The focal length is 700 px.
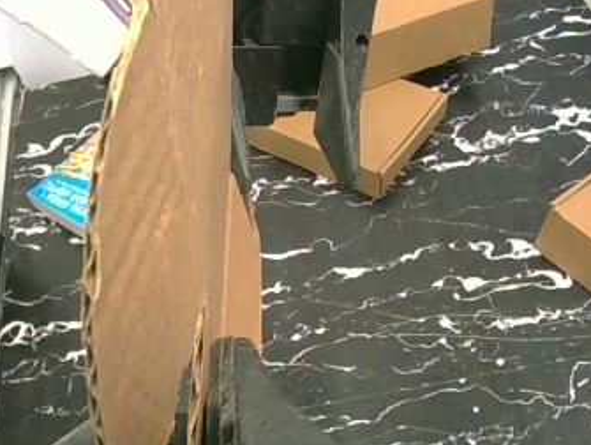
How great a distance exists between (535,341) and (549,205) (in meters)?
0.152

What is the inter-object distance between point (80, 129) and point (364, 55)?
53.0 cm

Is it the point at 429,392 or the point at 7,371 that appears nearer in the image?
the point at 429,392

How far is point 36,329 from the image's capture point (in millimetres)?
650

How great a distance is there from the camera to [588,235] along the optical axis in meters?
0.596

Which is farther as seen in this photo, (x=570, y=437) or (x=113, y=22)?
(x=570, y=437)

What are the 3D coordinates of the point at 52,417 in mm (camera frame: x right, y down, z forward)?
(-215, 172, 589)

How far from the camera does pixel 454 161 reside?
2.395 feet

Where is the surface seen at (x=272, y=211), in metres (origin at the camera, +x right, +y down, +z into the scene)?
(-0.024, -0.011, 0.713)

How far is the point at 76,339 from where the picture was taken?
0.637 metres

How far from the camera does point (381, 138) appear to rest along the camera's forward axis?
71.7 centimetres

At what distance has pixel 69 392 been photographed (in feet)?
1.976

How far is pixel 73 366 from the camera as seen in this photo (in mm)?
619

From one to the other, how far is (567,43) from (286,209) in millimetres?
388

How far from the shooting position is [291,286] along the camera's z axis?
2.138ft

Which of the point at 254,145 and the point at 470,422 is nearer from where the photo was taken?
the point at 470,422

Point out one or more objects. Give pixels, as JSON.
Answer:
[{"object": "sheet", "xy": [166, 159]}]

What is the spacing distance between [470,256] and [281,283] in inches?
6.95
